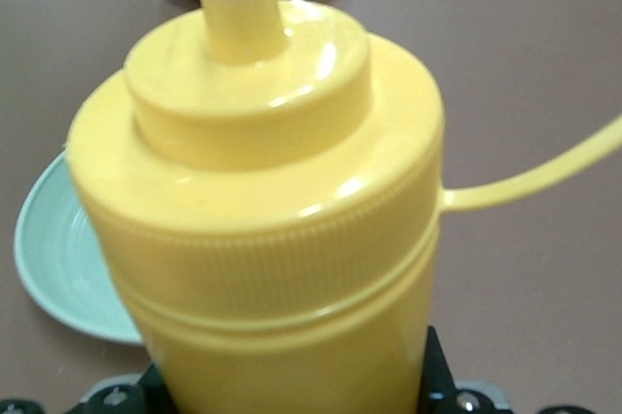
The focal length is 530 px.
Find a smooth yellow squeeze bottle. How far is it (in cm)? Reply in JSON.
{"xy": [256, 158], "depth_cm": 7.1}
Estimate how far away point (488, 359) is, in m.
0.222
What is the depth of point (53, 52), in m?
0.473
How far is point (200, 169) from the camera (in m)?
0.072
